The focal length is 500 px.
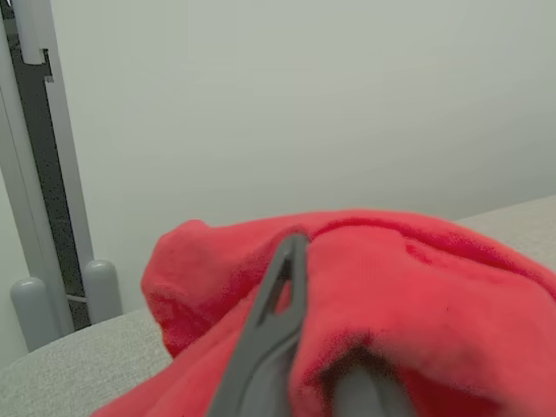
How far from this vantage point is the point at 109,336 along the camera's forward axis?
366 mm

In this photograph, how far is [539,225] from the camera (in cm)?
47.8

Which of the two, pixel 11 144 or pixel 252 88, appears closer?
pixel 11 144

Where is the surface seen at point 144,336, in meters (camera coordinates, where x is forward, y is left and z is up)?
(0.357, 0.095, -0.091)

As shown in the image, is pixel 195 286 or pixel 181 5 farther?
pixel 181 5

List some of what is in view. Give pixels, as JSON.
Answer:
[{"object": "red garment", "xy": [481, 350]}]

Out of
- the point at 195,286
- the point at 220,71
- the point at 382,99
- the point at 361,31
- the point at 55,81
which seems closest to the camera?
the point at 195,286

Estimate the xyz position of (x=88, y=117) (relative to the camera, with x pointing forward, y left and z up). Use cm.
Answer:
(55.7, 20.5, 9.9)

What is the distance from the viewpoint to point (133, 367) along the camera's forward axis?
1.060 ft

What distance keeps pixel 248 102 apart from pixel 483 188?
53.3cm

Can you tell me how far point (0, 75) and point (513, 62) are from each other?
2.441 feet

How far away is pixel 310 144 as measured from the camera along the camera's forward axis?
0.702 meters

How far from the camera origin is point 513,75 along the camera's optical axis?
826mm

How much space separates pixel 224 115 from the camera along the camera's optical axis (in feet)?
2.049

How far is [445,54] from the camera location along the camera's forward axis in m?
0.738

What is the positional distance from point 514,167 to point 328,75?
49.6cm

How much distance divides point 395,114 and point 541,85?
33.5cm

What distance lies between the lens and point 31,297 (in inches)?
23.87
